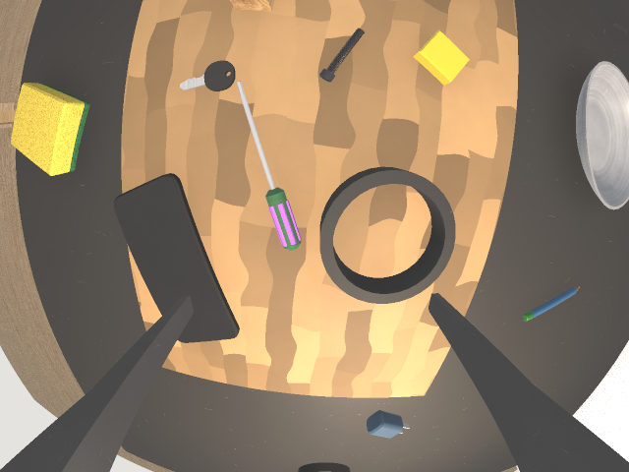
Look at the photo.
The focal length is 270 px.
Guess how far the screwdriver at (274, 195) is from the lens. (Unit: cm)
16.7 centimetres
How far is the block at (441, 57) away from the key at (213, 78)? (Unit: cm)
15.4 centimetres
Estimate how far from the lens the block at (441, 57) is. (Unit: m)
0.133 metres
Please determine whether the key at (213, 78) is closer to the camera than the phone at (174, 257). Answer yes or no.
yes
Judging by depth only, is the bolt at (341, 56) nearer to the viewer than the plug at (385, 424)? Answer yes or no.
yes
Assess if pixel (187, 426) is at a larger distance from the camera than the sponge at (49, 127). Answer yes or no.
yes
